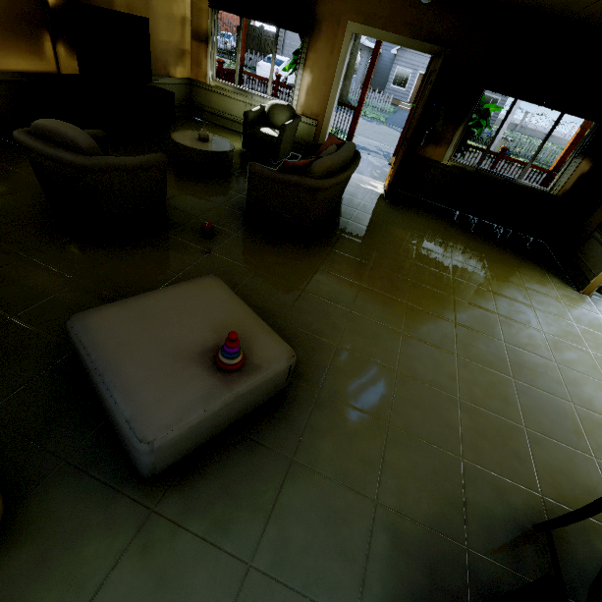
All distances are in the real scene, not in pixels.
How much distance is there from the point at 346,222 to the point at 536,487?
3.49 meters

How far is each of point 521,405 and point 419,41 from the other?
5.61 m

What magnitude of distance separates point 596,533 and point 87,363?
2.98 meters

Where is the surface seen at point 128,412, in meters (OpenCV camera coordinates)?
(-0.76, 0.49, 1.38)

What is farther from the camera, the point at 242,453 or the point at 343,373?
the point at 343,373

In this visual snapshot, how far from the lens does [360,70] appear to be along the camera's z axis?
25.5 meters

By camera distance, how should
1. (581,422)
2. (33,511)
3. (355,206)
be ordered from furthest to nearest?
(355,206) > (581,422) > (33,511)

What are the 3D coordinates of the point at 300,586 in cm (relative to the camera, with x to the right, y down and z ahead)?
(0, 123, 135)

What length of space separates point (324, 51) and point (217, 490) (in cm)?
673

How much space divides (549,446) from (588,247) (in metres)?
3.95

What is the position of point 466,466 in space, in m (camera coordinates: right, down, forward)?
(1.04, 1.04, 1.97)

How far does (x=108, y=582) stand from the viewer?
123 centimetres

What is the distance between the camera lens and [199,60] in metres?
6.35

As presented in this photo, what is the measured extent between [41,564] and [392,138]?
55.2 ft

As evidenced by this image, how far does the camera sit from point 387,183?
19.6 feet

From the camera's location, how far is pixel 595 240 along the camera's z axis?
15.1 feet

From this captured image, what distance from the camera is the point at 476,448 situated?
209 cm

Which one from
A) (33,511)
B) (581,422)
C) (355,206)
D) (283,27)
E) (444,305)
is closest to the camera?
(33,511)

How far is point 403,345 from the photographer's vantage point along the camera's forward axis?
8.92ft

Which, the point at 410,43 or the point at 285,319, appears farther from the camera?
the point at 410,43

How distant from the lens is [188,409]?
57.0 inches

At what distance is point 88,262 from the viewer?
2.61 meters

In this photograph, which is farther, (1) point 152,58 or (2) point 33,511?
(1) point 152,58
